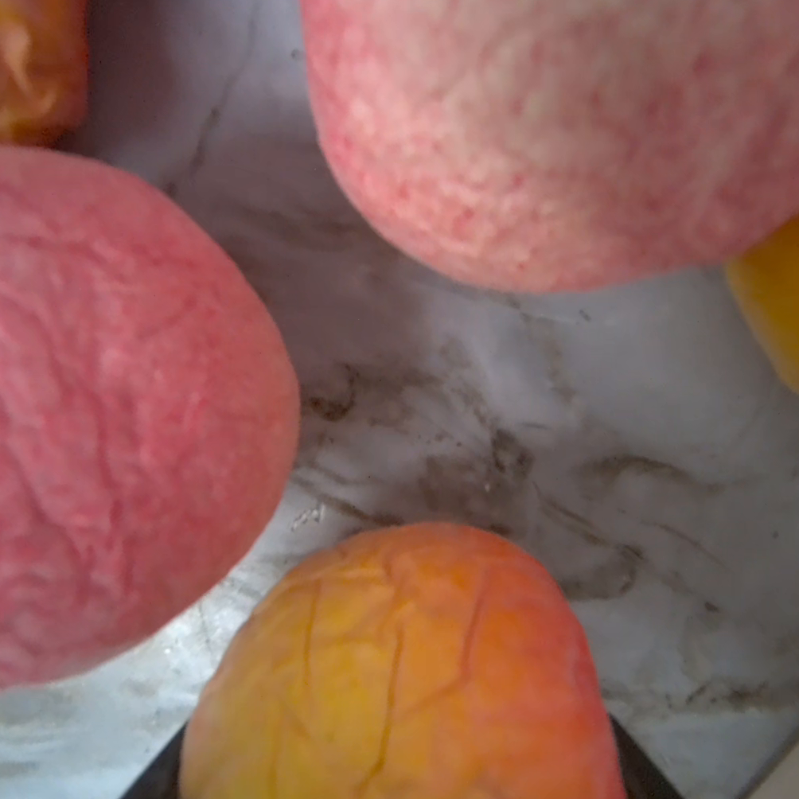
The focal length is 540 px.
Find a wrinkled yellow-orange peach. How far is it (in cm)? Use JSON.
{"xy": [399, 763], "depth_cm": 6.1}
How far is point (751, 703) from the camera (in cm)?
12.8
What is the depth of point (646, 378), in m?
0.114
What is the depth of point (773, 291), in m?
0.079
